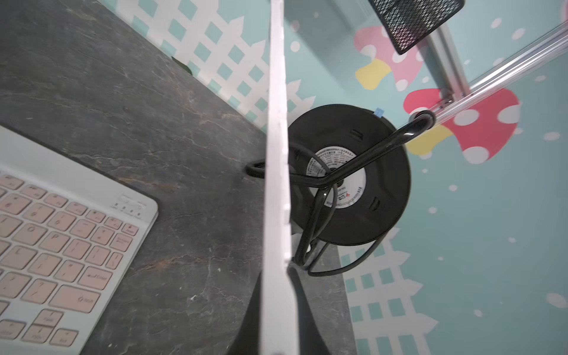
pixel column 401, row 329 camera depth: 40.7 centimeters
true distance pixel column 401, row 329 to pixel column 71, row 160: 60.6 centimeters
pixel column 180, row 330 distance to camera: 22.4 centimeters
